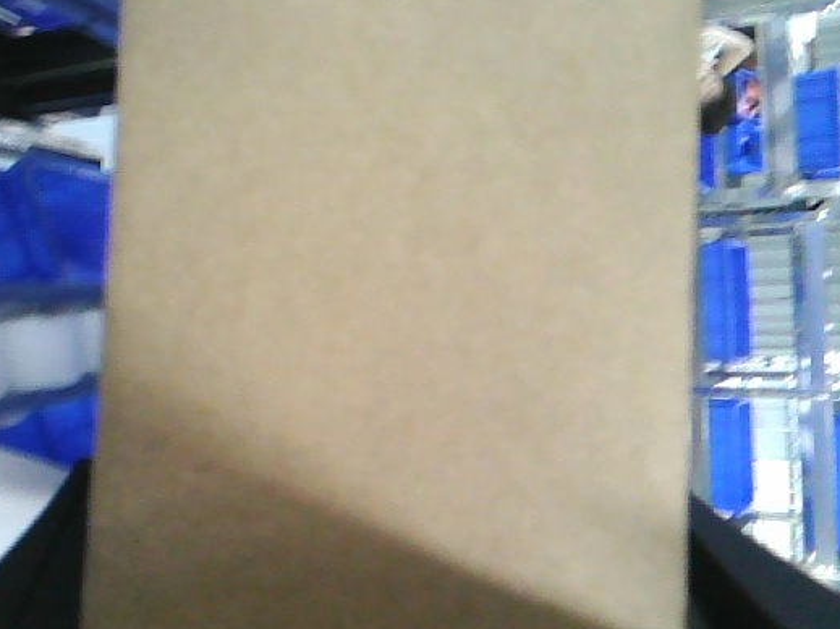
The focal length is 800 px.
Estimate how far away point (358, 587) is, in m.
0.078
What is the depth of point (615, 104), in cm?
7.8
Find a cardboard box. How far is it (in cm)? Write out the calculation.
Location: (395, 254)
Opposite edges: (107, 311), (691, 325)
Span in pixels = √((691 − 107)² + (325 − 311)²) = 584 px
Physical span ≈ 5.7 cm
Depth = focal length × physical span / span in pixels = 800 × 5.7 / 584 = 7.8 cm
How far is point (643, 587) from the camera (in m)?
0.076
